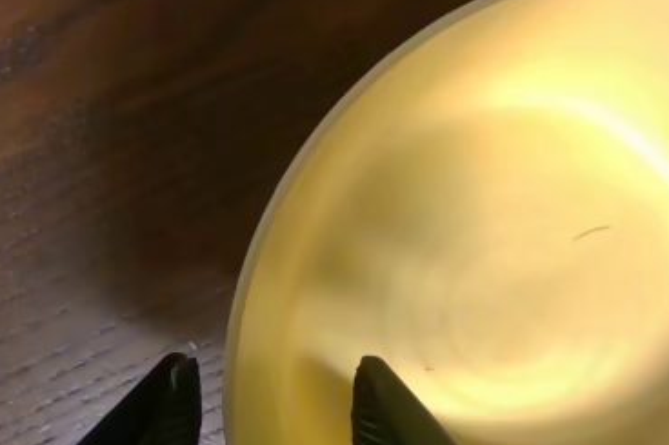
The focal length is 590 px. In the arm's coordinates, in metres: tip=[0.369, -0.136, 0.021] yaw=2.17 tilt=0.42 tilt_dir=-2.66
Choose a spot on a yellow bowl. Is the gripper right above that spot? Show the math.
Yellow bowl: at (548, 227)
Where the gripper would land: (268, 404)
Gap right in the image ≈ 0.056 m
Gap up in the image ≈ 0.027 m
Image right, in the arm's axes = (cos(yaw), sin(yaw)) = (cos(2.17), sin(2.17)) = (-0.564, 0.826)
Image up, in the arm's axes = (-sin(yaw), cos(yaw)) = (-0.826, -0.564)
Move = gap right × image right + gap up × image up = 0.056 × (-0.564, 0.826) + 0.027 × (-0.826, -0.564) = (-0.054, 0.031) m
Goal = tip + move = (0.369, -0.136) + (-0.054, 0.031) = (0.315, -0.105) m
Distance to move = √((-0.054)² + 0.031²) = 0.062 m
Lined up (within 0.02 m)? 0.062 ≥ 0.02, so no
